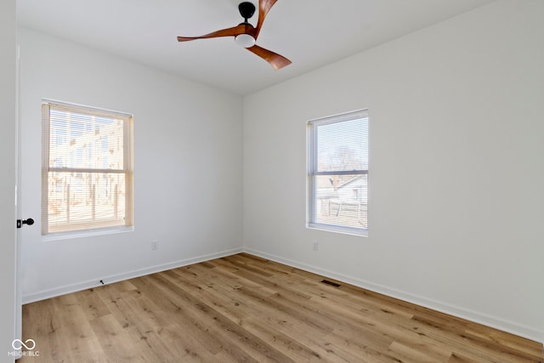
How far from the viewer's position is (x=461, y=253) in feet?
8.24

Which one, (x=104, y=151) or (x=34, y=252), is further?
(x=104, y=151)

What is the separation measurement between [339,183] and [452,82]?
1.62 m

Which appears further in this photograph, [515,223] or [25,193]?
[25,193]

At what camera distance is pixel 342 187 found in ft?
11.6

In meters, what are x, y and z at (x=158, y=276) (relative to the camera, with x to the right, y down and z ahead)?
(-1.50, 1.26, 3.54)

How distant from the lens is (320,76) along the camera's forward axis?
3654 mm

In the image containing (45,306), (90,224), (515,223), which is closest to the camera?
(515,223)

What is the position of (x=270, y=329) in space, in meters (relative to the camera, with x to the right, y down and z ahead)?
(-0.01, 1.27, 2.29)

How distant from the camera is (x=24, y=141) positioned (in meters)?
2.75

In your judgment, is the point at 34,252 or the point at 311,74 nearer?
the point at 34,252

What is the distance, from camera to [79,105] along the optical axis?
3127 millimetres

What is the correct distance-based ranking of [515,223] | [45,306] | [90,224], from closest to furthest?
[515,223] → [45,306] → [90,224]

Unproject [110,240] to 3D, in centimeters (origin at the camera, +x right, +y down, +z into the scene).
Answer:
(-201, 73, 334)

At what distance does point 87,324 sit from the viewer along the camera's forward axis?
7.72 feet

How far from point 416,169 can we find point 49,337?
363 cm

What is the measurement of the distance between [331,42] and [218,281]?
10.3 ft

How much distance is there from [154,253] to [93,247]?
2.43 feet

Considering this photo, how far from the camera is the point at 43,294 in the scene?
2.84 metres

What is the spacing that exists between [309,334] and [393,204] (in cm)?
163

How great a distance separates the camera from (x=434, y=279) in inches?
105

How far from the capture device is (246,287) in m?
3.20

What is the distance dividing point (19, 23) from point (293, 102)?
3.17 m
